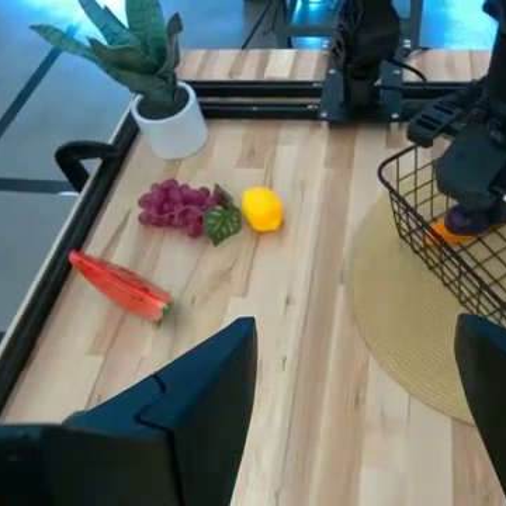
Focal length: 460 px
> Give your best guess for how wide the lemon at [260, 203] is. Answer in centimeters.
5.3 cm
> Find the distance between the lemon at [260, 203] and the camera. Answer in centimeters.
58.6 cm
